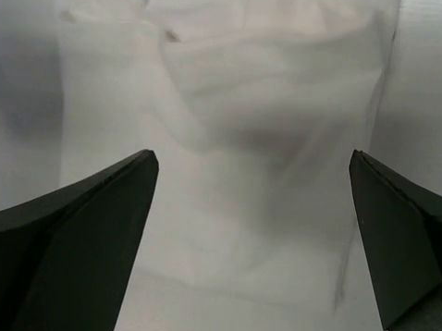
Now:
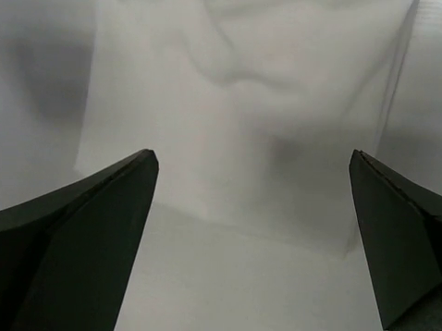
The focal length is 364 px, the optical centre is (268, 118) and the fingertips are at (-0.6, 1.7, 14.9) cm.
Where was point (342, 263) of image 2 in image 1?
[331, 318]
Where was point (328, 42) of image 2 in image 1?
[300, 116]
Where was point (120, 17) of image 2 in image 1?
[88, 87]
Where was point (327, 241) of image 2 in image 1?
[315, 297]
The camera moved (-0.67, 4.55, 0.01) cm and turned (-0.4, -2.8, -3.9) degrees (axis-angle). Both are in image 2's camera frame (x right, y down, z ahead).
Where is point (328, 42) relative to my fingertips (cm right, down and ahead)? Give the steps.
Match in image 1: (300, 116)
Lens distortion: small
With the camera's turn undone = (300, 116) rotated by (0.4, 2.8, 3.9) degrees = (318, 116)
Parallax in y = 116 − 42 = 74 px
Pixels from centre = 116 − 118 = -2 px
Depth = (focal length × move down − pixels from centre × move ahead) ÷ parallax = (364 × 4.55 − (-2) × 0.01) ÷ 74 = (1656.2 − (-0.02)) ÷ 74 = 1656.22 ÷ 74 = 22.4 cm
Right of the camera = (x − centre x) × depth ÷ focal length = (328 − 268) × 22.4 ÷ 364 = 3.7 cm
Down from the camera = (y − centre y) × depth ÷ focal length = (42 − 118) × 22.4 ÷ 364 = -4.7 cm
Offset = (right, down, depth) − fingertips = (3.7, -4.7, 22.4) − (-0.6, 1.7, 14.9) = (4.3, -6.4, 7.5) cm
Would the fingertips close on that exact spot? no
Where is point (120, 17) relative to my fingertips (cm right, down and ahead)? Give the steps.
Match in image 1: (88, 87)
Lens distortion: small
With the camera's turn undone = (88, 87) rotated by (0.4, 2.8, 3.9) degrees = (112, 74)
Parallax in y = 74 − 17 = 57 px
Pixels from centre = 74 − 118 = -44 px
Depth = (focal length × move down − pixels from centre × move ahead) ÷ parallax = (364 × 4.55 − (-44) × 0.01) ÷ 57 = (1656.2 − (-0.44)) ÷ 57 = 1656.64 ÷ 57 = 29.1 cm
Right of the camera = (x − centre x) × depth ÷ focal length = (120 − 268) × 29.1 ÷ 364 = -11.8 cm
Down from the camera = (y − centre y) × depth ÷ focal length = (17 − 118) × 29.1 ÷ 364 = -8.1 cm
Offset = (right, down, depth) − fingertips = (-11.8, -8.1, 29.1) − (-0.6, 1.7, 14.9) = (-11.2, -9.8, 14.2) cm
Would the fingertips close on that exact spot? no
